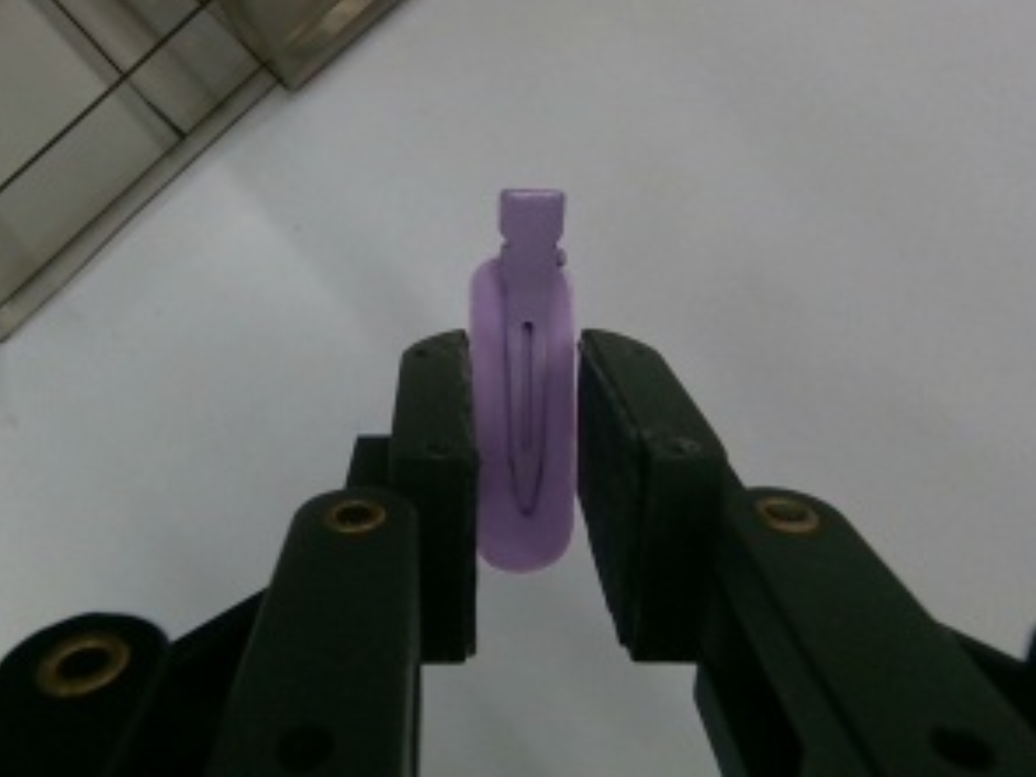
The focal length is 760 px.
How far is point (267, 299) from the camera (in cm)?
17.4
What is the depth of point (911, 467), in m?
0.154
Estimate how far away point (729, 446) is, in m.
0.158
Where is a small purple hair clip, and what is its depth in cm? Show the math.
Pixel: (526, 397)
Edges: (523, 190), (523, 572)
Size in pixels = 572 - 190 = 382 px
Actual size: about 4.8 cm
Depth = focal length * actual size / size in pixels = 760 * 4.8 / 382 = 9.5 cm
